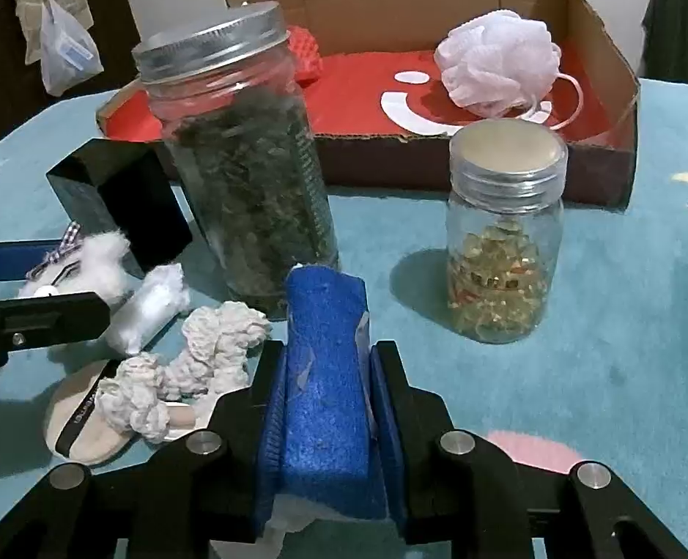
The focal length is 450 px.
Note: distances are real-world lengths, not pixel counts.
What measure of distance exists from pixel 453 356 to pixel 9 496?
20.5 cm

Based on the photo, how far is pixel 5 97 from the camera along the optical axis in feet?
3.325

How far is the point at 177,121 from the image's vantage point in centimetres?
13.9

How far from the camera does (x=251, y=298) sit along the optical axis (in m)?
0.196

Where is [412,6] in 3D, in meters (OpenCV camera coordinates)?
(0.073, -0.273, 0.393)

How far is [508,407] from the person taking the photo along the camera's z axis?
0.154 metres

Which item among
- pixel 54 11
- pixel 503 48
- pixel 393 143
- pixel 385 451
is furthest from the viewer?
pixel 54 11

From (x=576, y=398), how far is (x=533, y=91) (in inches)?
8.75

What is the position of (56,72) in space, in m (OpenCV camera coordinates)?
(-0.905, -0.634, 1.099)

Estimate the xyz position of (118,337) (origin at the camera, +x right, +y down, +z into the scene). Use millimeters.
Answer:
(-99, 27, 181)

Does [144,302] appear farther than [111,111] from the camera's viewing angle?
No

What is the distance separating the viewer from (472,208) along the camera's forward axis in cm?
14.1

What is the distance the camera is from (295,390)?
10.3 centimetres

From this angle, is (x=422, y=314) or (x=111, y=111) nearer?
(x=422, y=314)

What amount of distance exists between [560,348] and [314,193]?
11.7 centimetres

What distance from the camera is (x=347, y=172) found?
254 millimetres

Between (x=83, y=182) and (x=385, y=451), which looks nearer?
(x=385, y=451)

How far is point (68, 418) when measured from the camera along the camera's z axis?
15.9cm

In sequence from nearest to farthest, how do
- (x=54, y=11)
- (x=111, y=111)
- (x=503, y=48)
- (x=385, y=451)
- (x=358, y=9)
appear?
(x=385, y=451), (x=503, y=48), (x=111, y=111), (x=358, y=9), (x=54, y=11)

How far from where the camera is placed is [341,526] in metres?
0.133

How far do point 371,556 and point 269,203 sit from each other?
128mm

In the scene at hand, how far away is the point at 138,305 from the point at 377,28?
1.251 feet

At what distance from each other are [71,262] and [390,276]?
0.146 metres
